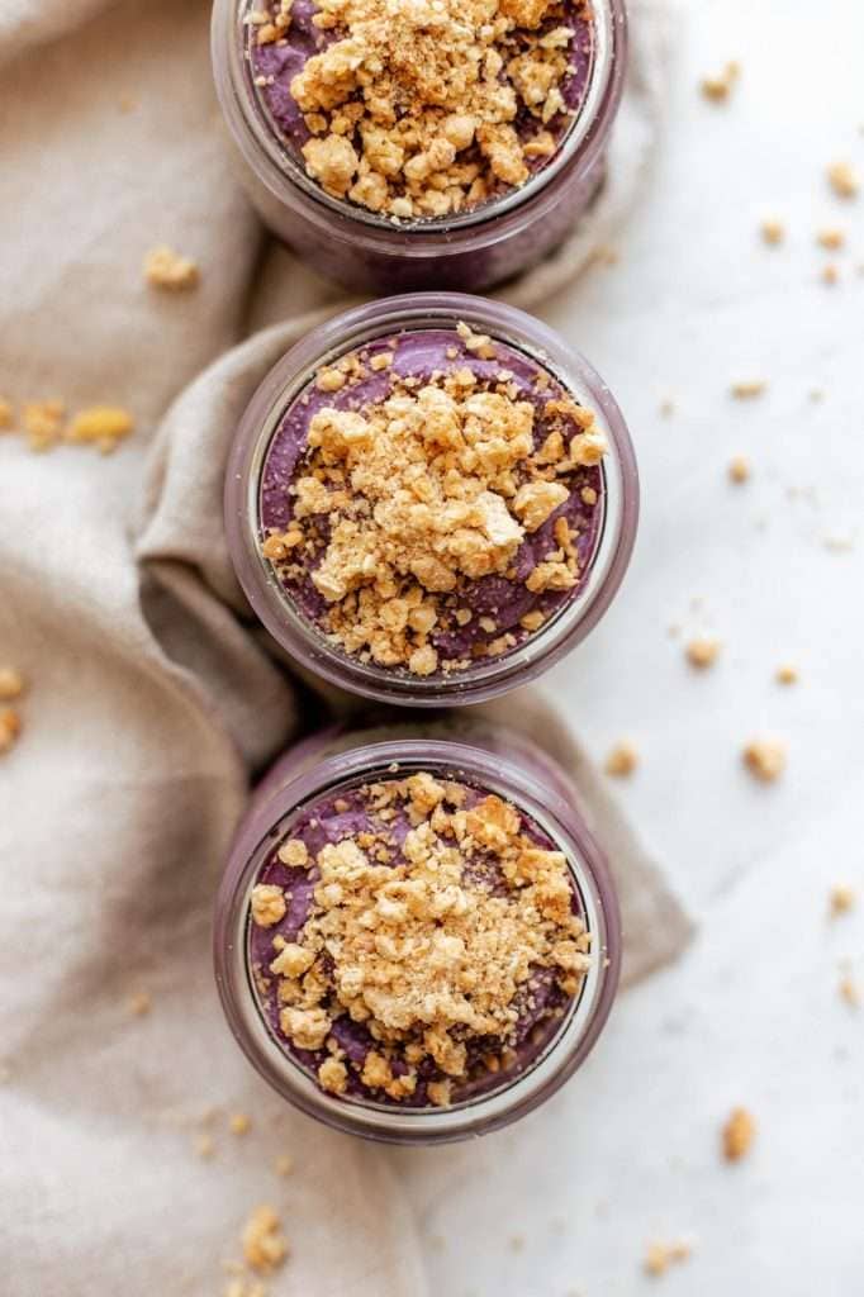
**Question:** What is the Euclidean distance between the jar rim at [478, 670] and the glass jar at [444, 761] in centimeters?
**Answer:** 2.1 centimetres

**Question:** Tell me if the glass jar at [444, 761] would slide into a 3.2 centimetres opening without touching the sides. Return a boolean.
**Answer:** false

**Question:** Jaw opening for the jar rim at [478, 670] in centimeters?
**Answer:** 8.0 centimetres

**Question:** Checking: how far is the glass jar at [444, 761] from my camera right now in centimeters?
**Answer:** 42.8 centimetres

